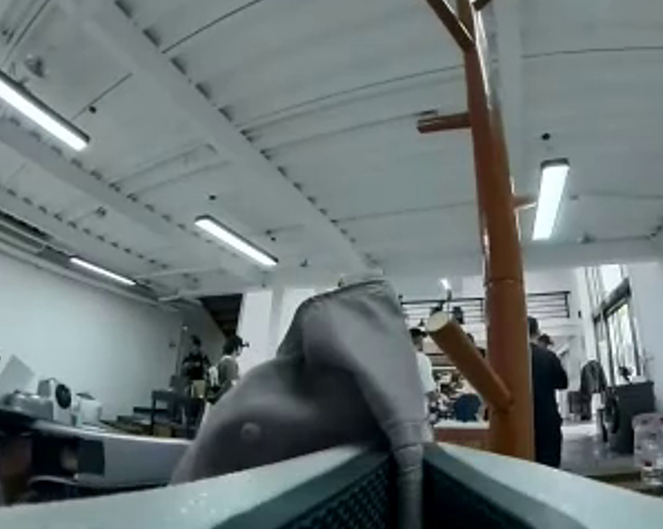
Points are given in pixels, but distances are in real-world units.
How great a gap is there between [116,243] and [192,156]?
271.1cm

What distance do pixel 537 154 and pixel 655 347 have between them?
10.050 ft

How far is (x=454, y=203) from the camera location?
300.2 cm

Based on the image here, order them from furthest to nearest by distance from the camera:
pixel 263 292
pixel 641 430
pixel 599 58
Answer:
pixel 263 292
pixel 641 430
pixel 599 58

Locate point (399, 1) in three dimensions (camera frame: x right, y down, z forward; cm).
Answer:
(26.9, -131.9, 142.2)

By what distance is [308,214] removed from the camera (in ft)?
11.126

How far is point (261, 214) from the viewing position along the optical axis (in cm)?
366.1

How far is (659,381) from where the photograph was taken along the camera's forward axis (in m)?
2.656

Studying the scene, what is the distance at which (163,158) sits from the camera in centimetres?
289.7

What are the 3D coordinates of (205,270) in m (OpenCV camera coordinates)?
(-1.891, 0.074, 5.110)

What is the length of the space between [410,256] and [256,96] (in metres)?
2.733

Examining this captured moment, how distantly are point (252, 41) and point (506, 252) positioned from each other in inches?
81.45

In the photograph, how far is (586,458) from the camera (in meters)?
2.678

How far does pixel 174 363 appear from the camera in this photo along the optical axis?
5642mm

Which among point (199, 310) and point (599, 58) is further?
point (199, 310)

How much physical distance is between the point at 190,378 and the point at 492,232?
18.912ft

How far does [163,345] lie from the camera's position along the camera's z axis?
5.552 m

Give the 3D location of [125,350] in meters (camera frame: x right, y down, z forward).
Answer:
(-3.289, 1.287, 5.069)

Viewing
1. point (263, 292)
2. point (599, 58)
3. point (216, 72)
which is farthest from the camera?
point (263, 292)

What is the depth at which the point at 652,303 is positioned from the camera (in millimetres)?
2851

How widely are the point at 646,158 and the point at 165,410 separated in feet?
22.442

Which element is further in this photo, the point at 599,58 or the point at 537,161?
the point at 537,161

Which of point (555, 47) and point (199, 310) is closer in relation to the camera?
point (555, 47)
